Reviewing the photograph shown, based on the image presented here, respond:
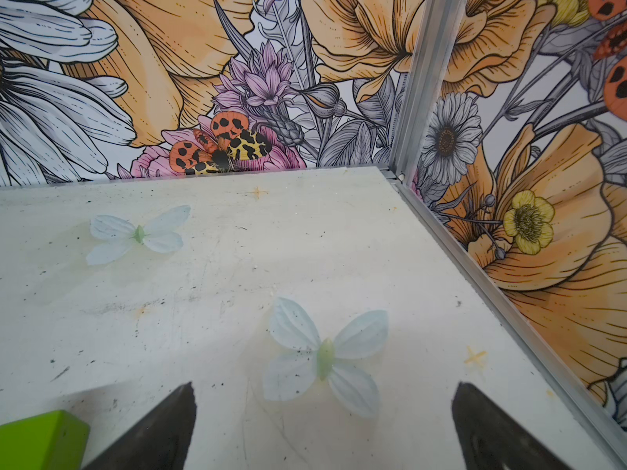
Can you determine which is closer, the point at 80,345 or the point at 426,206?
the point at 80,345

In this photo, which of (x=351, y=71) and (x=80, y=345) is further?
(x=351, y=71)

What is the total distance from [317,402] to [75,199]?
0.372 m

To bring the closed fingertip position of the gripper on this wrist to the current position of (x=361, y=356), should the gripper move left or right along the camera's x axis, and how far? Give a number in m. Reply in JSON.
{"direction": "right", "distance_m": 0.036}

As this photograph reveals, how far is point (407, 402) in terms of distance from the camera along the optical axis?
7.14 inches

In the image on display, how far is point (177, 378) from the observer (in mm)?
190

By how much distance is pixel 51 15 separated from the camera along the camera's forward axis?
0.996 ft

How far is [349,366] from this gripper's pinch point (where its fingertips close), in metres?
0.118

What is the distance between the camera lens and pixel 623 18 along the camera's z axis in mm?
201

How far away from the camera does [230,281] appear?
0.842 feet

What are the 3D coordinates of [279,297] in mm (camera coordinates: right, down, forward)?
(-30, 55, 245)

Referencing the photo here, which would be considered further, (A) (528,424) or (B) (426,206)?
(B) (426,206)

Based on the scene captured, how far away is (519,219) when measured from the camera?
291 millimetres

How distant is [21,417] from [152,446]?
185 mm

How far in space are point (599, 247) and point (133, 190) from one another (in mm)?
514

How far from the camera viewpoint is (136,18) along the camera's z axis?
1.044 feet

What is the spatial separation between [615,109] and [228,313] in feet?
1.168

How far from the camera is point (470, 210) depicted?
1.182 ft

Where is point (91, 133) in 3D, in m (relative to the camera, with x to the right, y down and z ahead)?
(-0.295, -0.126, 0.374)

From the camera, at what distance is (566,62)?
23.9 centimetres

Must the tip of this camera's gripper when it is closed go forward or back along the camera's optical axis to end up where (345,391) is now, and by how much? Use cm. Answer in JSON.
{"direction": "forward", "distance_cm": 9.5}

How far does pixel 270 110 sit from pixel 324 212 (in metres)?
0.176

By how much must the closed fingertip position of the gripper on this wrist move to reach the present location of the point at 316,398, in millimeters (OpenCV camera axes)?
(-1, 54, 91)

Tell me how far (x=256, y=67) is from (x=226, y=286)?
0.282m

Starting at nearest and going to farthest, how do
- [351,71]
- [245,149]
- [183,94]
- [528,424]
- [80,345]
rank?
[528,424], [80,345], [183,94], [351,71], [245,149]

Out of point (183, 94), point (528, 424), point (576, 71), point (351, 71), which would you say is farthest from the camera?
point (351, 71)

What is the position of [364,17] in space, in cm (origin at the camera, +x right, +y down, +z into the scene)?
(7.0, -27.0, 36.2)
